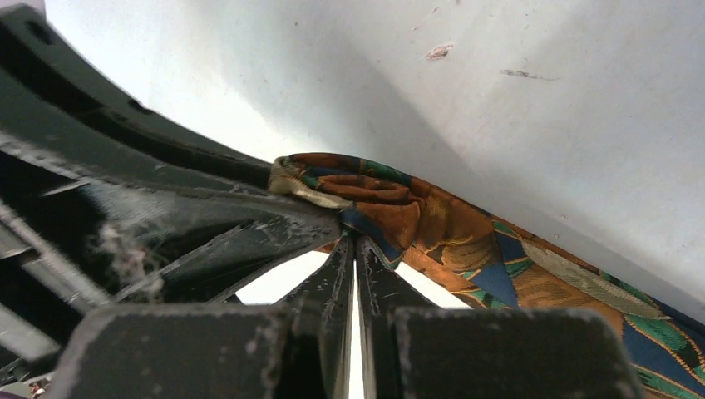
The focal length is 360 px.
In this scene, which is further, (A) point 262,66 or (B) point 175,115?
(B) point 175,115

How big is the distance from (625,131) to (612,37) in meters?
0.028

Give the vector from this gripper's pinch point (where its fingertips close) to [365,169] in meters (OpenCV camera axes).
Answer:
(0.005, -0.030, 0.001)

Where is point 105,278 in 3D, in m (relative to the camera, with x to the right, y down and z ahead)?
(-0.077, 0.024, 0.108)

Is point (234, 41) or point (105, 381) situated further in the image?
point (234, 41)

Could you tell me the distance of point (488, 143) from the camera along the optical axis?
136 mm

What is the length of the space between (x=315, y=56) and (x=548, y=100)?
0.341 ft

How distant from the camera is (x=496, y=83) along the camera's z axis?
0.418 ft

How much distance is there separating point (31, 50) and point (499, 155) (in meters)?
0.155

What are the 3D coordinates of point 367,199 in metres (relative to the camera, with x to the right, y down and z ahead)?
(0.005, 0.000, 0.141)

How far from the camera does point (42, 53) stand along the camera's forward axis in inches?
4.19

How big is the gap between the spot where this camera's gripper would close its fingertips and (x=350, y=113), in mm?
62

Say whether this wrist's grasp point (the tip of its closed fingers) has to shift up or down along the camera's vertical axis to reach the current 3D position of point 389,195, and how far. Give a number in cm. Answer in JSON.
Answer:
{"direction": "up", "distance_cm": 2.0}

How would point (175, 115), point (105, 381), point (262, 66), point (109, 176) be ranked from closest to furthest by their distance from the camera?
point (105, 381) < point (109, 176) < point (262, 66) < point (175, 115)

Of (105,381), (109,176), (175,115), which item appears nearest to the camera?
(105,381)

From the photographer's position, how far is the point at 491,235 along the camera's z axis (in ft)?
0.456

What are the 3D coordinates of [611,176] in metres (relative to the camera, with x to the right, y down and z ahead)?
(0.084, -0.008, 0.116)

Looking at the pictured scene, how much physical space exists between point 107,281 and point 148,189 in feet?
0.107

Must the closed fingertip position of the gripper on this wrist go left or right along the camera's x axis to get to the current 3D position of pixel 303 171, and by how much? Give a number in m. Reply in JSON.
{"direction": "left", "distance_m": 0.020}

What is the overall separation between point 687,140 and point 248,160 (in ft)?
0.468

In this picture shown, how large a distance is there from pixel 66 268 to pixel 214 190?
0.147 ft

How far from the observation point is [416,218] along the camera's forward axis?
144mm

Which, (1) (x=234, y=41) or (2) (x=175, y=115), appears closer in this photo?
(1) (x=234, y=41)

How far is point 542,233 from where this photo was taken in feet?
0.443

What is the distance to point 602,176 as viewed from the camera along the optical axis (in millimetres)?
118

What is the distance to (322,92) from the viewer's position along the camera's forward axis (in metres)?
0.175

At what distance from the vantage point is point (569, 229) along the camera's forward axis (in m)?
0.129
